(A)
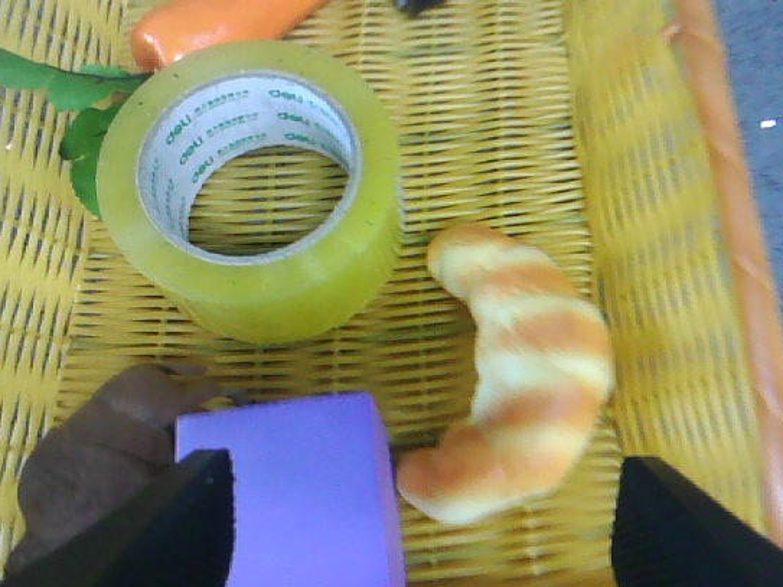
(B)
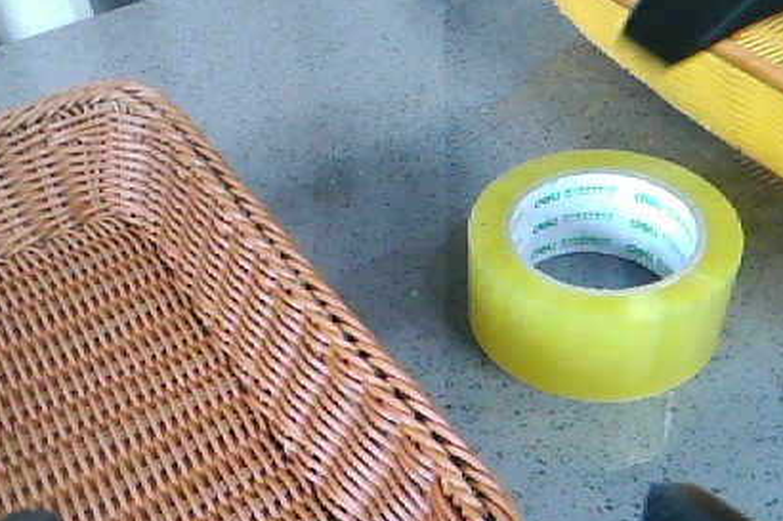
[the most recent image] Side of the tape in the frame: right.
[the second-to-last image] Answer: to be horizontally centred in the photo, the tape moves right.
